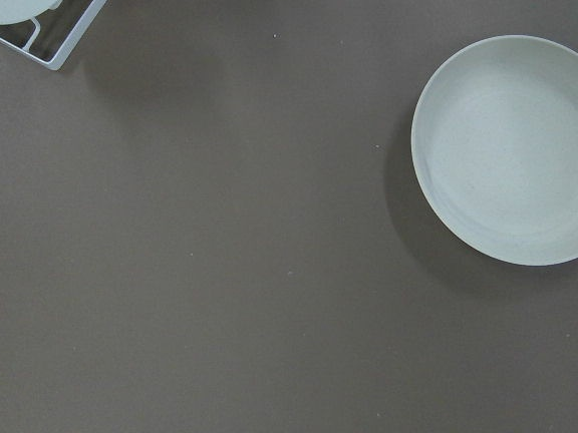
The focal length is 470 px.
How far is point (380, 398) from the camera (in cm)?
37.7
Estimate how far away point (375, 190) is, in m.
0.40
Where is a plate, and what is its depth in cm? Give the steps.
Position in the image: (520, 121)
Opposite edges: (518, 36), (518, 263)
Span in pixels = 263 - 36 = 227 px
Real span ~ 19.7 cm
Distance = focal length * real span / span in pixels = 470 * 19.7 / 227 = 40.8 cm
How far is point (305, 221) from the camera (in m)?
0.39
